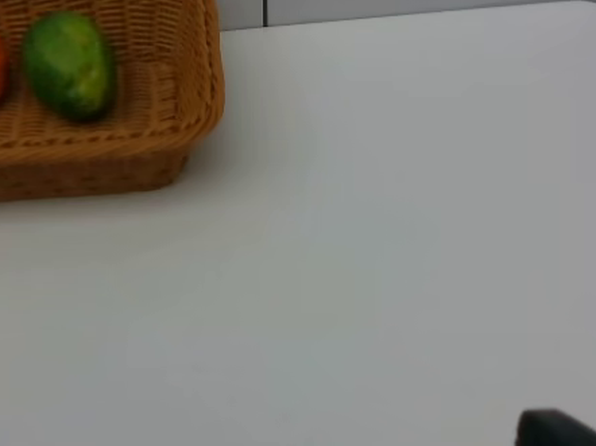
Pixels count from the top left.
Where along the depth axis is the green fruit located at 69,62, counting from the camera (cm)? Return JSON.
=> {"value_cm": 55.6}
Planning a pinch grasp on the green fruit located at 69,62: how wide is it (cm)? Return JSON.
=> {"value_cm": 6.1}
